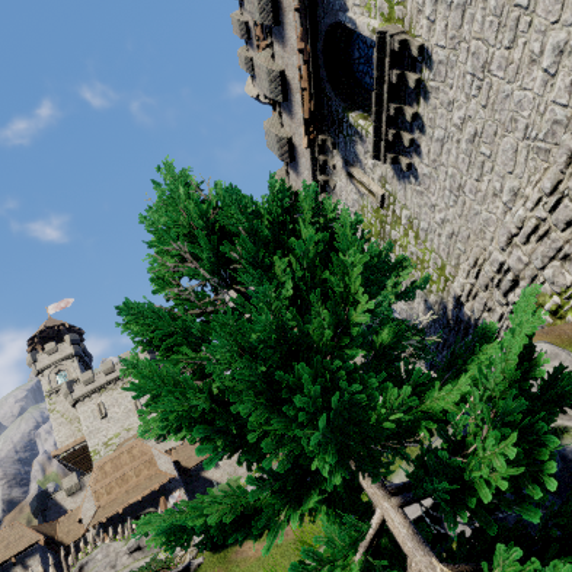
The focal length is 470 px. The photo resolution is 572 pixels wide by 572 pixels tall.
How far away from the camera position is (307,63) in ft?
49.1

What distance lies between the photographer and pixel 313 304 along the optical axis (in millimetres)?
4285

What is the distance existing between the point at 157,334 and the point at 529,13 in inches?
356

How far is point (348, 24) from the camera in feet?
43.1

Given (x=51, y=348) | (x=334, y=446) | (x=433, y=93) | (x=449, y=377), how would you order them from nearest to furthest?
(x=334, y=446)
(x=449, y=377)
(x=433, y=93)
(x=51, y=348)

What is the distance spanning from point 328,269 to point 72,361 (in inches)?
2924

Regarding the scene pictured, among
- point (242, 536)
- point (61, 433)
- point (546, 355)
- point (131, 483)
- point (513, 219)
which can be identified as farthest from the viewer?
point (61, 433)

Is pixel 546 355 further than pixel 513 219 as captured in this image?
No

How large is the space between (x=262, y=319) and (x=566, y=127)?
8.91 metres

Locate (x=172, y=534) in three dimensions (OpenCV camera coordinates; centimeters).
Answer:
(-92, 208, 429)

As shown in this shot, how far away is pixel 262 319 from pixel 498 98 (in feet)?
31.7

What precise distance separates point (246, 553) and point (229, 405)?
18116 millimetres

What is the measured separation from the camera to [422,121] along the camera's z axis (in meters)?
12.5

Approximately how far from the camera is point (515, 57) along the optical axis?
29.2 feet

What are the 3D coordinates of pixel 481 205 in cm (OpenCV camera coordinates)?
(532, -219, 1195)

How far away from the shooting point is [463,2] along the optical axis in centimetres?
941

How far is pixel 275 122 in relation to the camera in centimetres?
2076

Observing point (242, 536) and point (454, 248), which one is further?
point (454, 248)

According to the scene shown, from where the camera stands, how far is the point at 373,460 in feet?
10.7

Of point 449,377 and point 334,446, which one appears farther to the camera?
point 449,377

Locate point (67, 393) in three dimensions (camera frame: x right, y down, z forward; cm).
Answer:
(-2711, 1327, 6471)

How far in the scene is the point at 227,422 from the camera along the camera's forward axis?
353 cm

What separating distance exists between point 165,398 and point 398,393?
1858mm
